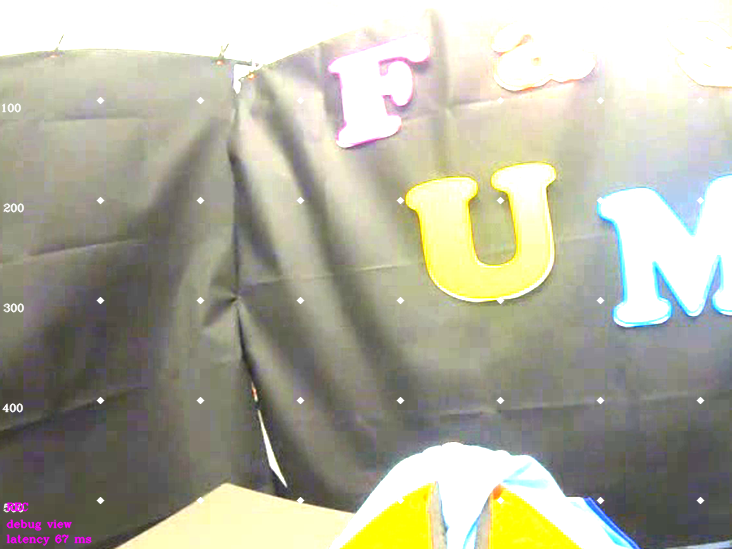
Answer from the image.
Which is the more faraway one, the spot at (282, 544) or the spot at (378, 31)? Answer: spot at (378, 31)
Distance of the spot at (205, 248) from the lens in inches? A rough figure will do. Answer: 40
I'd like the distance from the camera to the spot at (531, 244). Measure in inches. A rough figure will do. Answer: 32
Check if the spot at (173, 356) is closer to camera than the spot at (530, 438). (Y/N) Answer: N.
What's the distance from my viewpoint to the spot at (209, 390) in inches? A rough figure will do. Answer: 37
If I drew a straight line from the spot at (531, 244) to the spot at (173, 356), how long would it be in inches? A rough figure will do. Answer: 33
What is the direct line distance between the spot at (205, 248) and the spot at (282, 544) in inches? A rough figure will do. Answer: 32
